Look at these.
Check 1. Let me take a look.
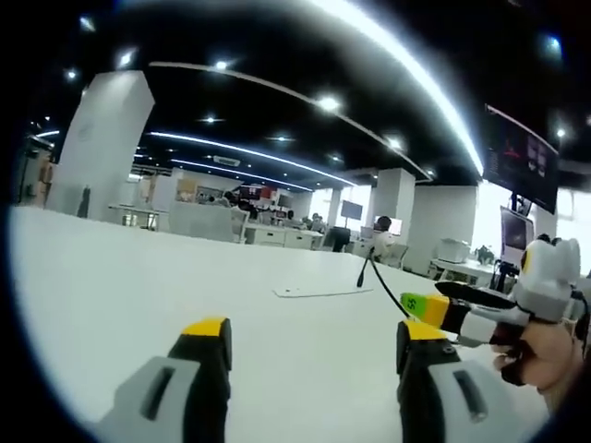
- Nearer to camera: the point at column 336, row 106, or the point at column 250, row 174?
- the point at column 336, row 106
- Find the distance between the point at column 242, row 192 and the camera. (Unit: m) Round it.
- 4.9 meters
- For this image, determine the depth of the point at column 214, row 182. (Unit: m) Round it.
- 5.1 meters
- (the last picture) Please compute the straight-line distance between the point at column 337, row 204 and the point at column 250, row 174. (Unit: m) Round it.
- 2.9 meters
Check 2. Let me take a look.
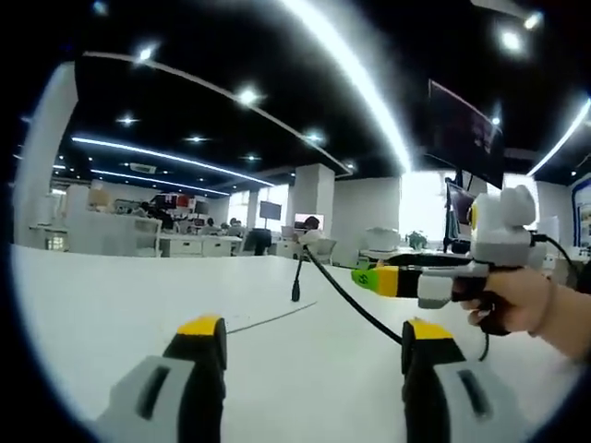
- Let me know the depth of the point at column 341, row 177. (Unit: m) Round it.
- 6.0 meters
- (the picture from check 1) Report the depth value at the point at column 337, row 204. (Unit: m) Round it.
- 6.3 meters
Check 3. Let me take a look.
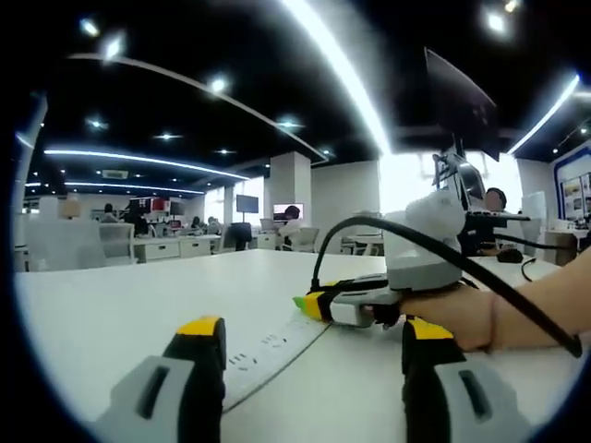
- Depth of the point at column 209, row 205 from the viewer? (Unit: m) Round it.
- 6.2 meters
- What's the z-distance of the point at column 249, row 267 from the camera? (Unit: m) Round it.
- 0.5 meters
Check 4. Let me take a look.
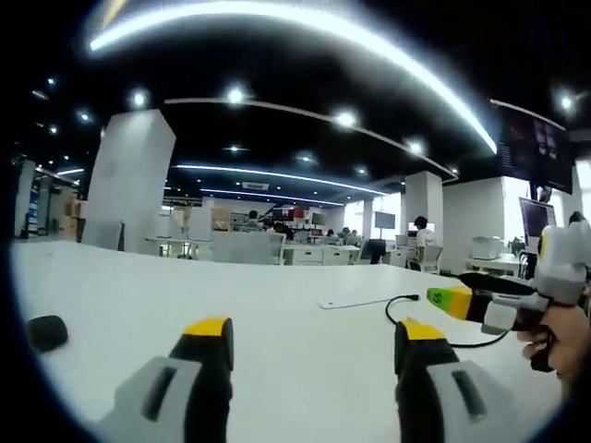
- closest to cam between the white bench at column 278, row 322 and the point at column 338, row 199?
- the white bench at column 278, row 322
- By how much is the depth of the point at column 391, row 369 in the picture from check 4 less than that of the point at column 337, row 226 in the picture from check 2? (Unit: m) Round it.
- 5.7 meters
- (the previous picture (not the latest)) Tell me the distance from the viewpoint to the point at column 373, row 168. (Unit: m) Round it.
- 4.9 meters
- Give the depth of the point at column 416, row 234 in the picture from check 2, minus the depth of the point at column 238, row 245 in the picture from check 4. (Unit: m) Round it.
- 1.8 meters
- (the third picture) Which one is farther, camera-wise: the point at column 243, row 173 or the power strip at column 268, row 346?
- the point at column 243, row 173
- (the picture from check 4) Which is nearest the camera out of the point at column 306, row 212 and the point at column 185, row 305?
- the point at column 185, row 305
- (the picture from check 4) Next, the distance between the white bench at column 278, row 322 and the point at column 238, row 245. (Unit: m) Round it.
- 0.9 meters
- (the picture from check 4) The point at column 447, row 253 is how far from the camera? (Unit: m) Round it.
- 4.6 meters
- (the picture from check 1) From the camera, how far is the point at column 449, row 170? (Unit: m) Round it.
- 3.9 meters
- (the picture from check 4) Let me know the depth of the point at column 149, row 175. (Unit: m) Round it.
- 2.0 meters
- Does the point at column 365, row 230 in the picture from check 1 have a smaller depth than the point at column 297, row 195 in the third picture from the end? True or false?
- true
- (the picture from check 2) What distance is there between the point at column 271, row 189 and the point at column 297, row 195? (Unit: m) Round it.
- 1.8 meters
